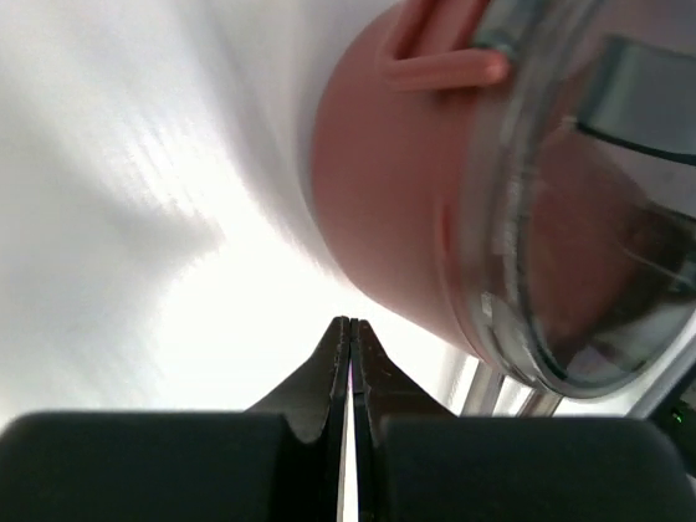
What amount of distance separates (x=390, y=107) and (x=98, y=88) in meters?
0.096

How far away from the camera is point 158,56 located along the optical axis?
16.7 centimetres

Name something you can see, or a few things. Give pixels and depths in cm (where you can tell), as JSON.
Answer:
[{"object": "clear lid", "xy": [607, 177]}, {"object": "pot", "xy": [383, 201], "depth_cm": 15.7}]

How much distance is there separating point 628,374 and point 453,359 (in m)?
0.122

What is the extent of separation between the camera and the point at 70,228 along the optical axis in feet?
0.541

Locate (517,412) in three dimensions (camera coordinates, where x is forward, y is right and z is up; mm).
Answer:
(334, 119, -106)

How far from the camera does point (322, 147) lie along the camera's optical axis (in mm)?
193

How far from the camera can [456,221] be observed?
0.422 feet

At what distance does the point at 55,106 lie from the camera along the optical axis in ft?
0.508

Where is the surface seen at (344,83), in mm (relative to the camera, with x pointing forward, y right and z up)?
(182, -1, 66)

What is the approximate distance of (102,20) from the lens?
156 millimetres

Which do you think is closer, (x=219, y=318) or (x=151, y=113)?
(x=151, y=113)

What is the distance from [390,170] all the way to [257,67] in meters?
0.074

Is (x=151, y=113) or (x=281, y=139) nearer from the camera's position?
(x=151, y=113)

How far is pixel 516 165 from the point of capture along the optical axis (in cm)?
11.2

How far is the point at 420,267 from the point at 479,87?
0.055m

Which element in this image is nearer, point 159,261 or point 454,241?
point 454,241

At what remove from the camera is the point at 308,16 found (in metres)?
0.192
